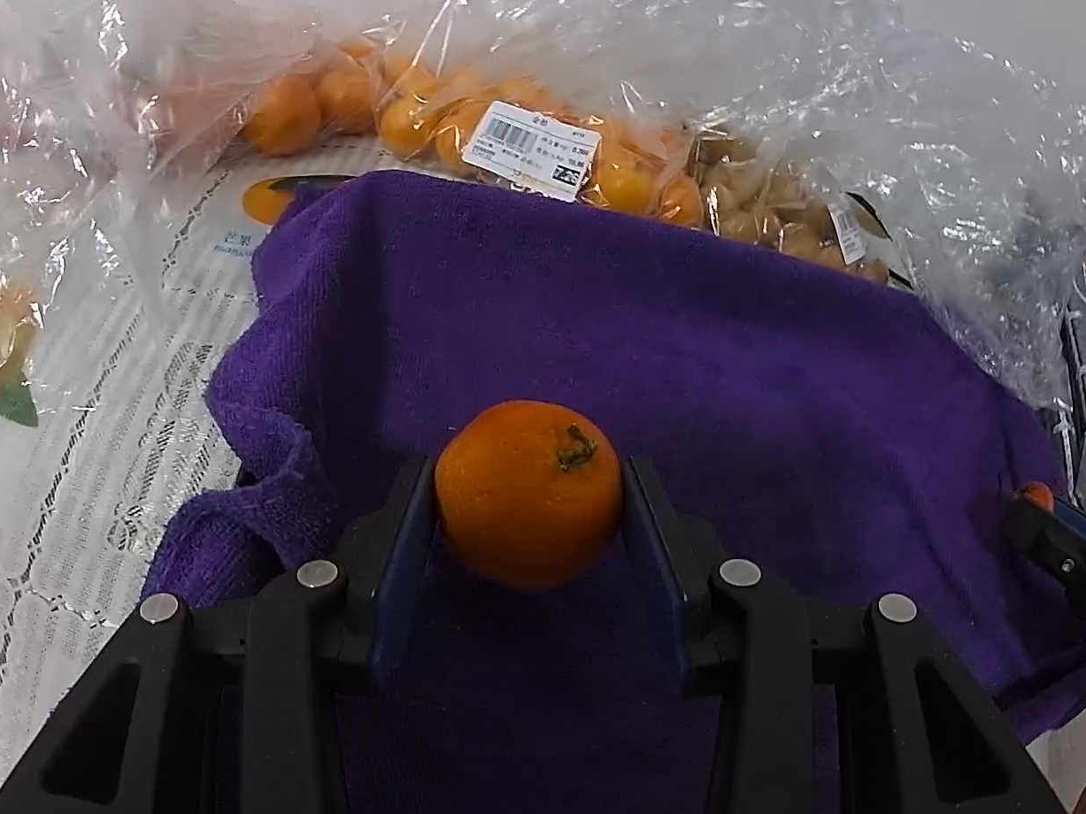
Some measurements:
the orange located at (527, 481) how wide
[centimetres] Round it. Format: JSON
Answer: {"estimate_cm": 4}
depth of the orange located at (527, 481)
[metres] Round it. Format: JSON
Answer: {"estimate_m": 0.10}
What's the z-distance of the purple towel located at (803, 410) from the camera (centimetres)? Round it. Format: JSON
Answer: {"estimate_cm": 19}
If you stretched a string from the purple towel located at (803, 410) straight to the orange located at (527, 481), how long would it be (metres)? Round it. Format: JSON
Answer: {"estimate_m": 0.14}
